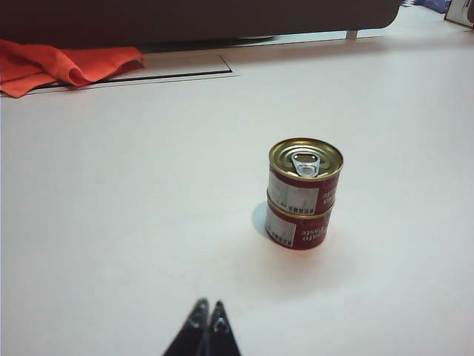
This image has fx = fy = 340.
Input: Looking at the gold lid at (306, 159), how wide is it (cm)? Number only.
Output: 5.1
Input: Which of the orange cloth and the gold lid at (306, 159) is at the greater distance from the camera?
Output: orange cloth
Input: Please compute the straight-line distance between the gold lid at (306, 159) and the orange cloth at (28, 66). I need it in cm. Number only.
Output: 55.4
